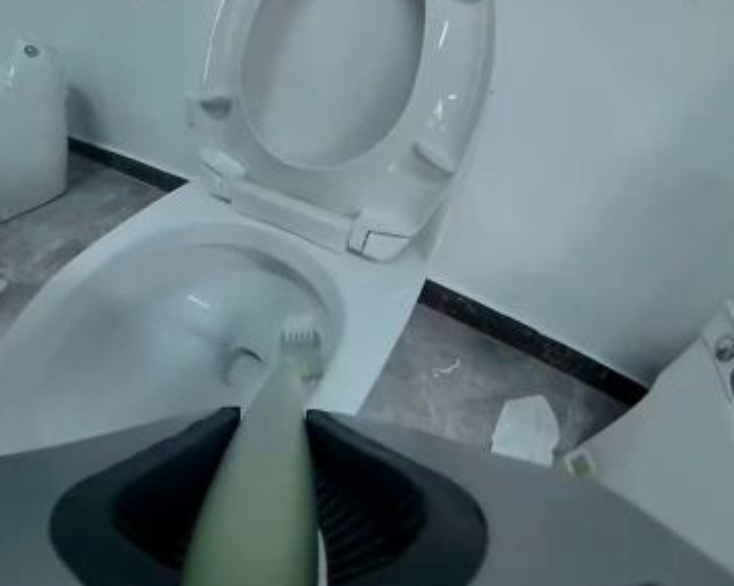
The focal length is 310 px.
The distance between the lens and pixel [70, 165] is 94.0 centimetres.
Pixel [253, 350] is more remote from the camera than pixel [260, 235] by 13.2 centimetres.
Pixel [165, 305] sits 38.3 centimetres from the camera.
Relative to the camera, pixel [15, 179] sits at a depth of 58.7 centimetres.
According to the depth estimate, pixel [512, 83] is 55.1 centimetres from the camera.
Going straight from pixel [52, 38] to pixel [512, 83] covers 169.1 centimetres.
